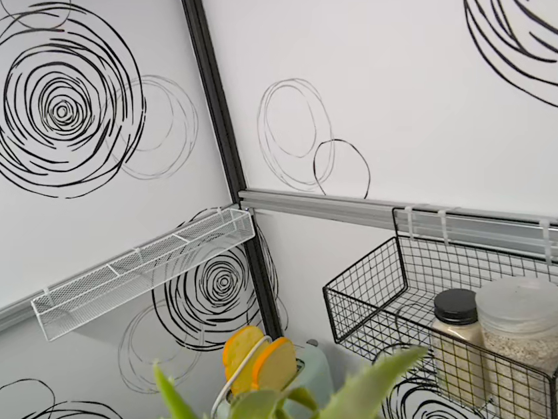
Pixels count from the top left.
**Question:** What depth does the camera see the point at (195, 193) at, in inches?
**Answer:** 37.3 inches.

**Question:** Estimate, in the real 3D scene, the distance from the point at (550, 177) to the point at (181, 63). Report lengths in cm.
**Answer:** 66.1 centimetres.

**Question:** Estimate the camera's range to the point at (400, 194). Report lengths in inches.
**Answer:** 26.9 inches.

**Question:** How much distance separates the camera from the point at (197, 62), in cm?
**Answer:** 92.3 centimetres.

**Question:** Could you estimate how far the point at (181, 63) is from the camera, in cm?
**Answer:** 90.2 centimetres.

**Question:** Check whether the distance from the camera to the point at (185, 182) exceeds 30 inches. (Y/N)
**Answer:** Y.

